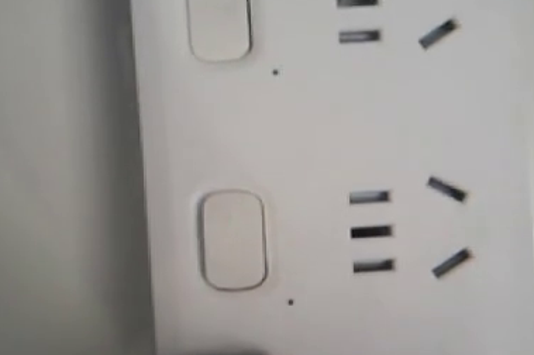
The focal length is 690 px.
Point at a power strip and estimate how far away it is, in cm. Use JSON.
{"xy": [331, 86], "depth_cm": 12.4}
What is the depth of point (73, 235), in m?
0.149
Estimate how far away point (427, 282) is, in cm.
12.5
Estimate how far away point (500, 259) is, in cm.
12.6
